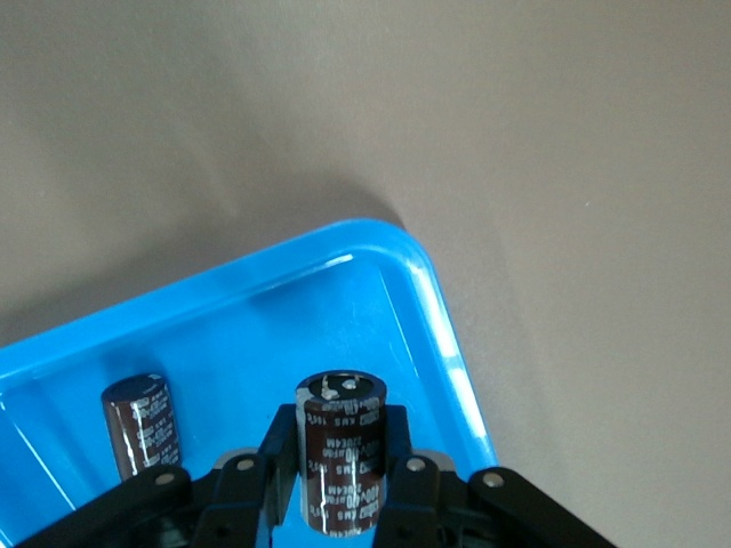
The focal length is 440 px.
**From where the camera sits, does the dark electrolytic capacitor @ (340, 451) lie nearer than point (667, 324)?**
yes

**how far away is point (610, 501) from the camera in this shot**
The depth is 28.6 centimetres.

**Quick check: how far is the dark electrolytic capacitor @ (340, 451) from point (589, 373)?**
It comes to 18.9 centimetres.

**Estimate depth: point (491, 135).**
Around 21.7 centimetres.

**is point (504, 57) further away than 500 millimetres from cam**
no

